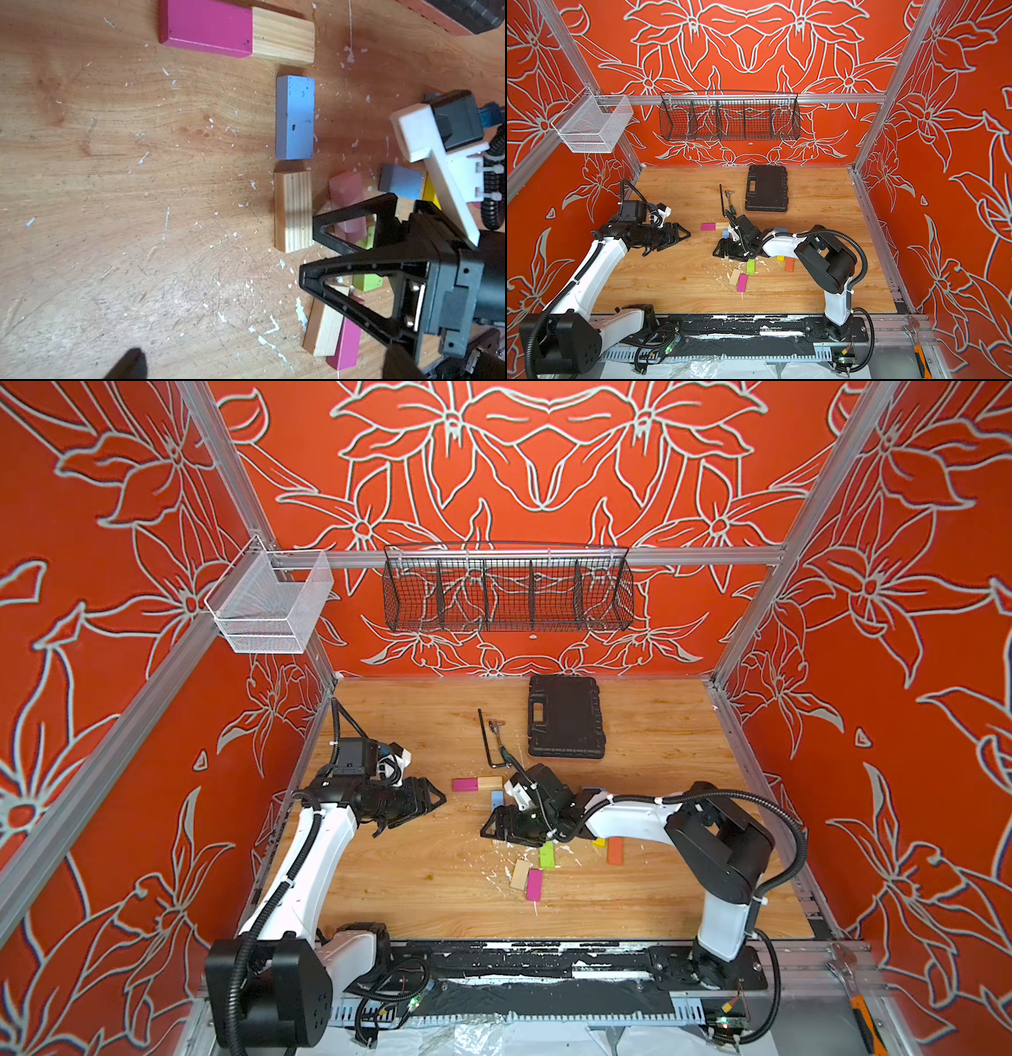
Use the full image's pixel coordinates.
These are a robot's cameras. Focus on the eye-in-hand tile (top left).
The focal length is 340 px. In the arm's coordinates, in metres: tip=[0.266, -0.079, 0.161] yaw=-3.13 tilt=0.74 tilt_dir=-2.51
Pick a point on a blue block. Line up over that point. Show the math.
Blue block: at (295, 116)
Where the gripper would land: (126, 247)
Offset right in the picture ≈ 0.123 m
Offset up in the picture ≈ 0.079 m
Picture right, in the arm's axes = (cos(yaw), sin(yaw)) = (cos(-3.13), sin(-3.13)) = (-1.000, -0.012)
Picture up, in the arm's axes = (-sin(yaw), cos(yaw)) = (0.012, -1.000)
Move = offset right × picture right + offset up × picture up = 0.123 × (-1.000, -0.012) + 0.079 × (0.012, -1.000) = (-0.122, -0.080) m
Target = tip + move = (0.266, -0.079) + (-0.122, -0.080) = (0.144, -0.159) m
Length of the move = √((-0.122)² + (-0.080)²) = 0.146 m
Already lined up (within 0.02 m)? 0.146 ≥ 0.02, so no
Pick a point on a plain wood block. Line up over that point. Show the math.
Plain wood block: at (282, 37)
Where the gripper would land: (126, 247)
Offset right in the picture ≈ 0.109 m
Offset up in the picture ≈ 0.132 m
Picture right, in the arm's axes = (cos(yaw), sin(yaw)) = (cos(-3.13), sin(-3.13)) = (-1.000, -0.012)
Picture up, in the arm's axes = (-sin(yaw), cos(yaw)) = (0.012, -1.000)
Move = offset right × picture right + offset up × picture up = 0.109 × (-1.000, -0.012) + 0.132 × (0.012, -1.000) = (-0.107, -0.133) m
Target = tip + move = (0.266, -0.079) + (-0.107, -0.133) = (0.159, -0.212) m
Length of the move = √((-0.107)² + (-0.133)²) = 0.171 m
Already lined up (within 0.02 m)? 0.171 ≥ 0.02, so no
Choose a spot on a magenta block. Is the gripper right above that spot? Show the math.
Magenta block: at (203, 27)
Where the gripper would land: (126, 247)
Offset right in the picture ≈ 0.045 m
Offset up in the picture ≈ 0.126 m
Picture right, in the arm's axes = (cos(yaw), sin(yaw)) = (cos(-3.13), sin(-3.13)) = (-1.000, -0.012)
Picture up, in the arm's axes = (-sin(yaw), cos(yaw)) = (0.012, -1.000)
Move = offset right × picture right + offset up × picture up = 0.045 × (-1.000, -0.012) + 0.126 × (0.012, -1.000) = (-0.043, -0.127) m
Target = tip + move = (0.266, -0.079) + (-0.043, -0.127) = (0.223, -0.206) m
Length of the move = √((-0.043)² + (-0.127)²) = 0.134 m
Lined up (within 0.02 m)? 0.134 ≥ 0.02, so no
